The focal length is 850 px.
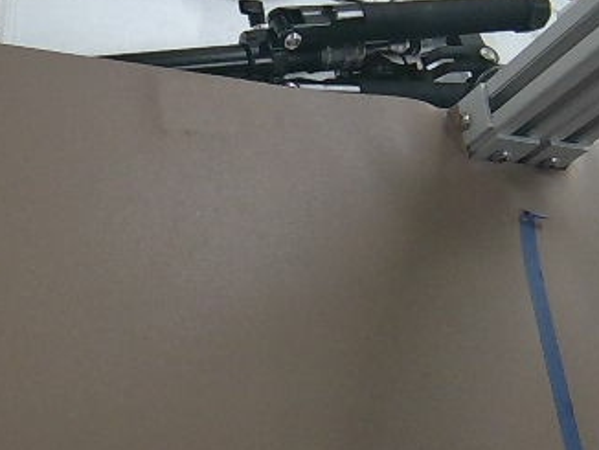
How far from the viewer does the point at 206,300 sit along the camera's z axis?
1.197 ft

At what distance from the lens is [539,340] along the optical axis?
437 millimetres

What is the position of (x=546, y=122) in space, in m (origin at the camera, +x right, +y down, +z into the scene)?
(0.121, -0.051, 0.442)

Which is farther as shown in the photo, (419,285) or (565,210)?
(565,210)

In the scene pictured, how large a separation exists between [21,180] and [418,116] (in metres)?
0.214

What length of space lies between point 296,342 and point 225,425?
0.052 metres

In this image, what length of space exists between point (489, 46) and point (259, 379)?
36.3cm

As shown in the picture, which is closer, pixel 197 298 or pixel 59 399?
pixel 59 399

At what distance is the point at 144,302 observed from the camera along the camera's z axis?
13.83 inches

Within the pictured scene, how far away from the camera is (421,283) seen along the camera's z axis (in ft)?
1.377

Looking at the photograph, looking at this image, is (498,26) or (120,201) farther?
(498,26)

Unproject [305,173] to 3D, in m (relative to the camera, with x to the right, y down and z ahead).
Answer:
(0.003, -0.025, 0.416)

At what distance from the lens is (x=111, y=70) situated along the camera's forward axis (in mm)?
391

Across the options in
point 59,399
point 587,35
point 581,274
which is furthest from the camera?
point 581,274

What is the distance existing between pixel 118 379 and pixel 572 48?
0.816ft

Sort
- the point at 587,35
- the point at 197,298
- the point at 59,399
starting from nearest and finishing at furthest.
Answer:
the point at 59,399
the point at 197,298
the point at 587,35

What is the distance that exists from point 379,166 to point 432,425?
130mm

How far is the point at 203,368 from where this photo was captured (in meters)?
0.351

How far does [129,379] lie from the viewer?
13.17 inches

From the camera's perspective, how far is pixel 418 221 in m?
0.434

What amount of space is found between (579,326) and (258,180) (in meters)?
0.184

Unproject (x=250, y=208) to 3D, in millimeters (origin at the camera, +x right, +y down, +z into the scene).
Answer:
(-22, -8, 394)

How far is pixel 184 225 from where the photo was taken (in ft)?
1.231
